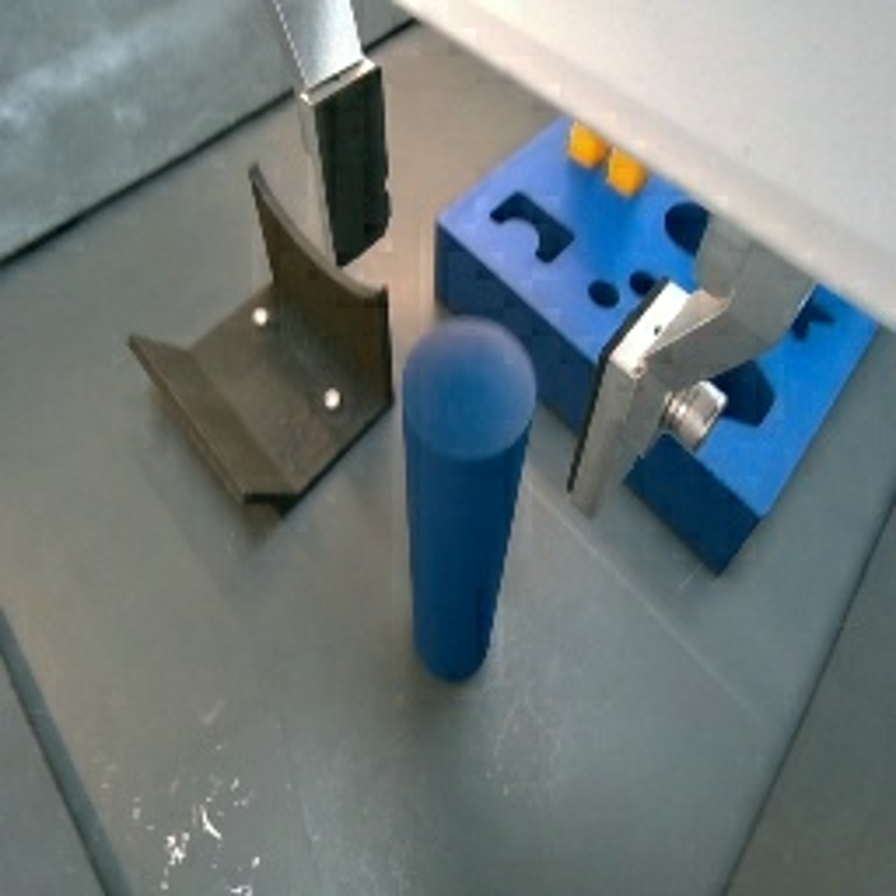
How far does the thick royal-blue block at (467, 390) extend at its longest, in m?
Approximately 0.145 m.
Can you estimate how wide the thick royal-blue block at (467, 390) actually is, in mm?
Approximately 35 mm.
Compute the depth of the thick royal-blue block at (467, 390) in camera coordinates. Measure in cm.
Approximately 16.3 cm.
